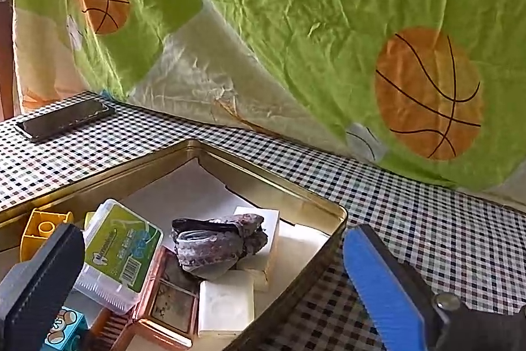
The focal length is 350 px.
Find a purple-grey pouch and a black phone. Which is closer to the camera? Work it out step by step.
Purple-grey pouch: at (218, 242), depth ≈ 22.0 cm
Black phone: at (65, 120), depth ≈ 50.9 cm
Compare the depths: 22.0 < 50.9
Closer to the camera: purple-grey pouch
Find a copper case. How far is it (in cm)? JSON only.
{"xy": [167, 307], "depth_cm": 20.3}
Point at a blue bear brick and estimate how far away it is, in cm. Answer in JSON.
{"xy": [62, 335], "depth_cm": 16.6}
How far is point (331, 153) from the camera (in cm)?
47.8
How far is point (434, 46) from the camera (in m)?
0.333
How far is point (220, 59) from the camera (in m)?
0.488
